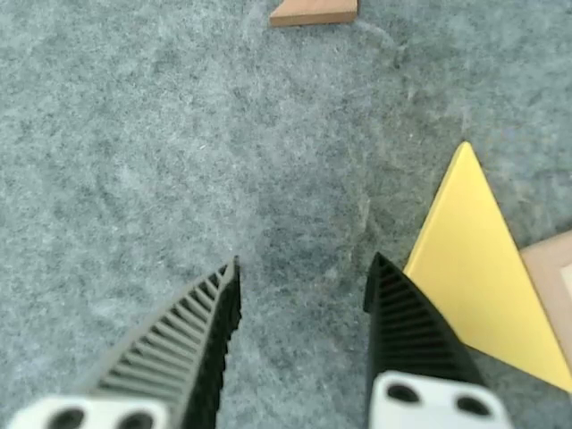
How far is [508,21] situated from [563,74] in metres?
0.028

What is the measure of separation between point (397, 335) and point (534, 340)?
7.7cm

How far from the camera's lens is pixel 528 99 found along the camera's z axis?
0.149 m

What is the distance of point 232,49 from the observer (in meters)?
0.165

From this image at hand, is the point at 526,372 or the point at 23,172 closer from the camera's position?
the point at 526,372

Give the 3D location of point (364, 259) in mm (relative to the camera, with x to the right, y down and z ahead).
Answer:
(31, 16, 156)

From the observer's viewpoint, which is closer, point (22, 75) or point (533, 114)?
point (533, 114)

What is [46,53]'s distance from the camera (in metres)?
0.179

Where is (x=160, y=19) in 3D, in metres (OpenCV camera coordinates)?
(-0.052, -0.082, 0.168)

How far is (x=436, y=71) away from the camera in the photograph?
153 mm

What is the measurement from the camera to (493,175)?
0.152 metres

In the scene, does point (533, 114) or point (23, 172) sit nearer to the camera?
point (533, 114)

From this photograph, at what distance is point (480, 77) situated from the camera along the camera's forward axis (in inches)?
6.00

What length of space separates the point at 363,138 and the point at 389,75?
26mm

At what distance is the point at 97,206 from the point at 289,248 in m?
0.084

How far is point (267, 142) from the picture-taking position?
6.42 inches

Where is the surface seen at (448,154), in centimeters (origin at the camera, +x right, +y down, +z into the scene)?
(6.2, -2.4, 15.3)

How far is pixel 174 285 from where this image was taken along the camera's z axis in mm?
167

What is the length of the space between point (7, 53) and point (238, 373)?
0.571 ft

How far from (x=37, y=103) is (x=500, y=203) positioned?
7.79 inches

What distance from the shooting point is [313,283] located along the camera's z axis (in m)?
0.157
